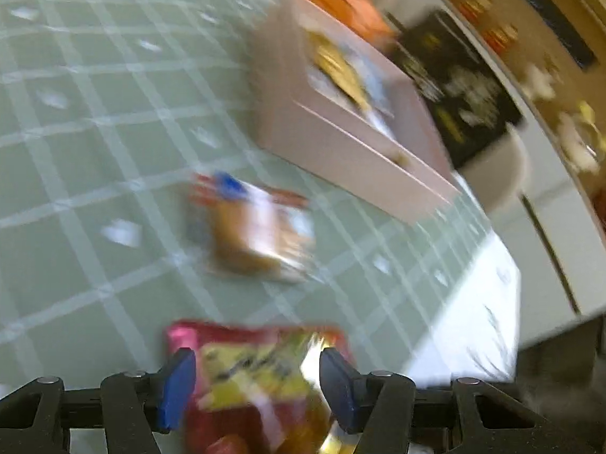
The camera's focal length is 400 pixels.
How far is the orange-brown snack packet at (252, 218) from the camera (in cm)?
24.1
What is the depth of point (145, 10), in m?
0.30
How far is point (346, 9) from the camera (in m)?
0.47
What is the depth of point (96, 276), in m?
0.18
